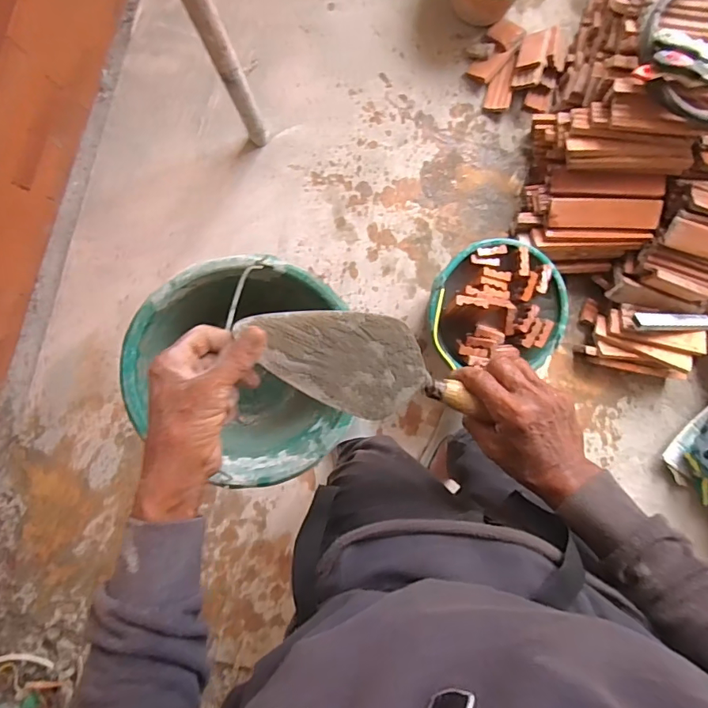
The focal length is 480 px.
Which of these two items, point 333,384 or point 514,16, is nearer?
point 333,384

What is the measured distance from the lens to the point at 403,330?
40.8 centimetres

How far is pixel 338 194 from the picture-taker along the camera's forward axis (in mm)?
1159

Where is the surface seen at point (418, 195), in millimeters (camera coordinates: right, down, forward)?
(159, -398, 1170)

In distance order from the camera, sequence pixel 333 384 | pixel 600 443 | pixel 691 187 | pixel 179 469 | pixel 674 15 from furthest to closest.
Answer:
pixel 600 443 > pixel 691 187 > pixel 674 15 > pixel 333 384 > pixel 179 469

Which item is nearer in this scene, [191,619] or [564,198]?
[191,619]

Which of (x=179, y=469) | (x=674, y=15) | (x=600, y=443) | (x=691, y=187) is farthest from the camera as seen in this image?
(x=600, y=443)

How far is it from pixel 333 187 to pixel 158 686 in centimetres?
104.3

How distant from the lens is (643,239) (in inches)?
40.98

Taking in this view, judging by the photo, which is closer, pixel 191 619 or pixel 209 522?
pixel 191 619

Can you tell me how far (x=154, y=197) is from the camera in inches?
44.27

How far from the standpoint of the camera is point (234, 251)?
1.158 meters

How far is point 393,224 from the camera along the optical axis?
1173mm

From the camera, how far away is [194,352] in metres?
0.397

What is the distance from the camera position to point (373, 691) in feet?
0.732

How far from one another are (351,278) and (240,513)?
0.636 m

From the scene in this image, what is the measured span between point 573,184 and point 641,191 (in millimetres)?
138

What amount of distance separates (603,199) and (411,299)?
47.6cm

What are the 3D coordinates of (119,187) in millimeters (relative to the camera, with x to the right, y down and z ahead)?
(-552, -398, 1111)

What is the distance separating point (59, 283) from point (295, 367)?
0.977 meters

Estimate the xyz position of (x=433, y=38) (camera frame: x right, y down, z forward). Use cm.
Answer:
(19.7, -78.4, 113.5)

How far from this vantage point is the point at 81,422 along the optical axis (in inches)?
45.66

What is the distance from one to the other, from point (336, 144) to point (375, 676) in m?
1.135
